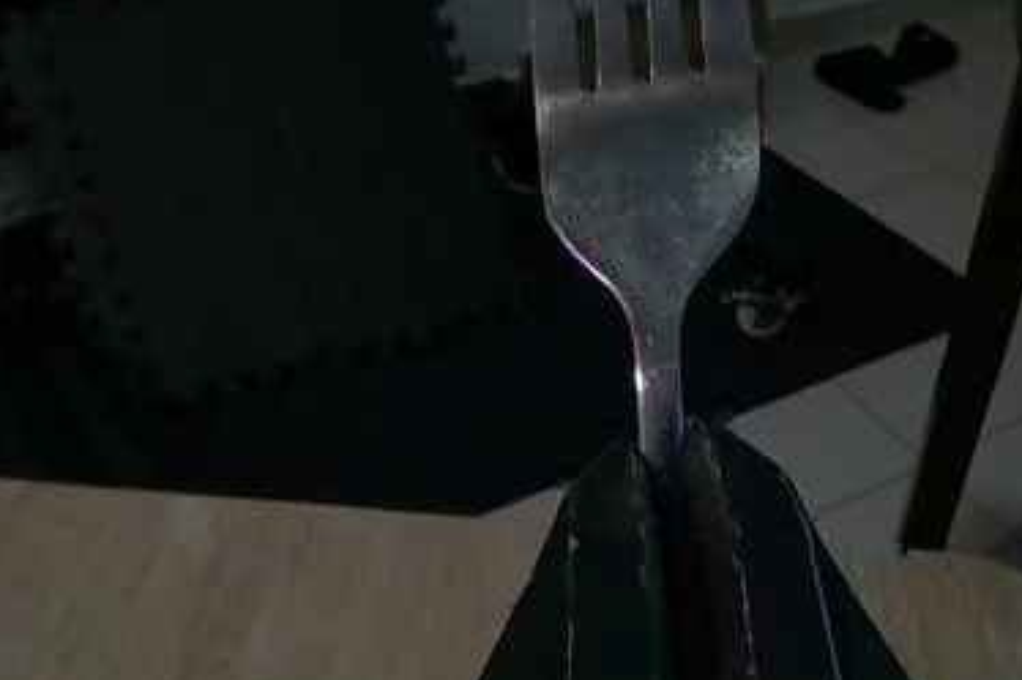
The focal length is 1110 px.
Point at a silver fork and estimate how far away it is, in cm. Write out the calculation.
Pixel: (646, 159)
Edges: (537, 100), (755, 81)
Apparent size = sqrt((755 - 537)**2 + (100 - 81)**2) = 219 px
Real size ~ 2.4 cm
Distance from the camera = focal length * real size / apparent size = 1110 * 2.4 / 219 = 12.2 cm
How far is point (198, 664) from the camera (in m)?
0.295
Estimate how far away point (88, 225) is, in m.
1.241
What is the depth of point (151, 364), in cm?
126.7
